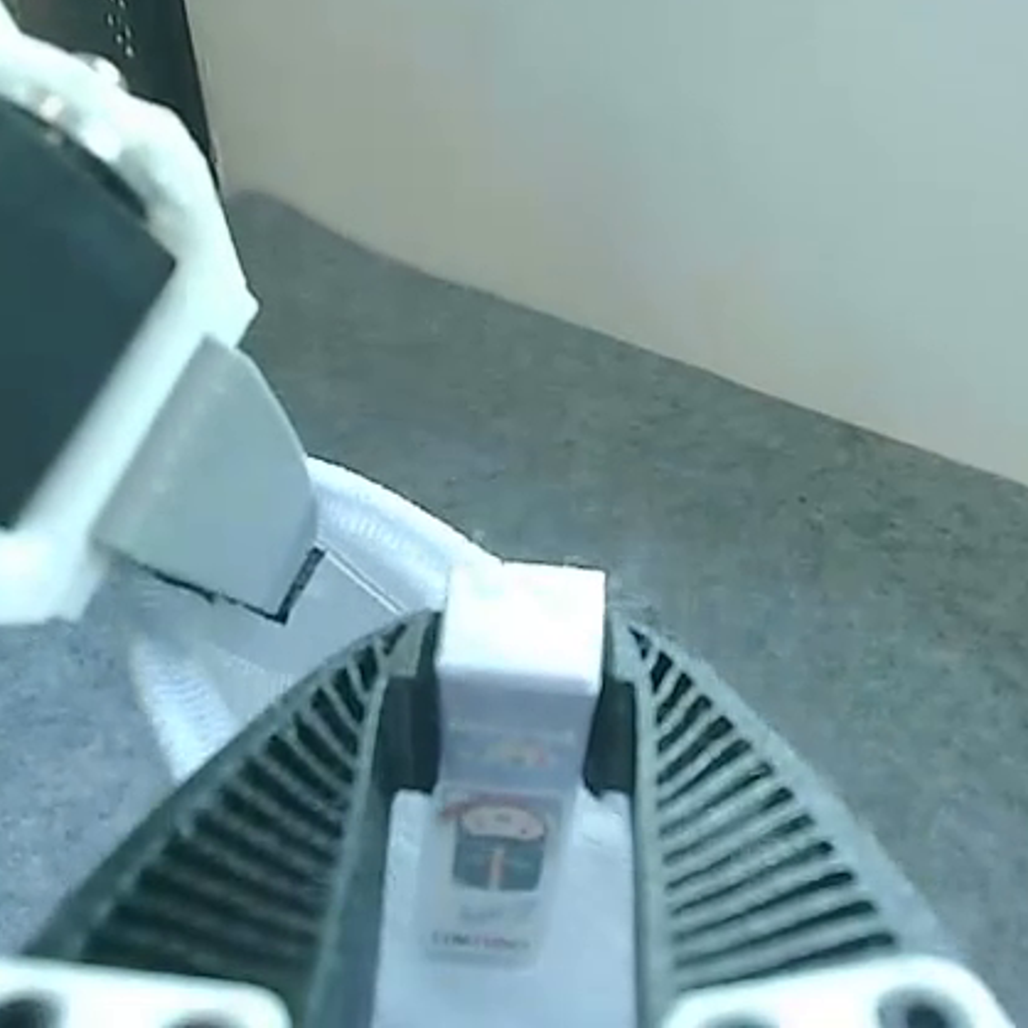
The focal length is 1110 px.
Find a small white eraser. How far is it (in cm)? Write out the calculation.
Pixel: (520, 660)
Endpoints: (441, 758), (581, 767)
Size in the image = √((581 − 441)² + (767 − 758)²) = 140 px
Physical size ≈ 1.5 cm
Distance from the camera = focal length × physical size / size in the image = 1110 × 1.5 / 140 = 11.9 cm
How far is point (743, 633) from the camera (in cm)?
40.0
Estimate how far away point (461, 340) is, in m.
0.58
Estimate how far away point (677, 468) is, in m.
0.48
